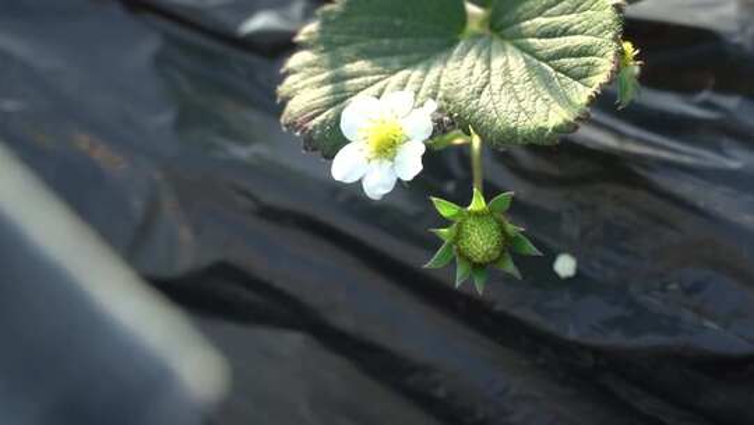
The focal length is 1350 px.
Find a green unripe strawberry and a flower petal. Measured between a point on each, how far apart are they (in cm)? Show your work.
Green unripe strawberry: at (479, 239), depth: about 35.1 cm
Flower petal: at (359, 115), depth: about 35.6 cm
Gap across the image: about 4.5 cm
Depth gap = 35.6 - 35.1 = 0.5 cm
Total distance = sqrt(gap across the image^2 + depth gap^2) = sqrt(4.5^2 + 0.5^2) = 4.5 cm
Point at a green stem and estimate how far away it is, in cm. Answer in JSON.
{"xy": [476, 162], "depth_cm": 38.2}
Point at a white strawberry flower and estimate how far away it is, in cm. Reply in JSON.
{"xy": [383, 141], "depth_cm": 35.2}
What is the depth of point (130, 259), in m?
0.475
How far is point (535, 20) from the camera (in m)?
0.379
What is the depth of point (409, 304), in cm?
43.3
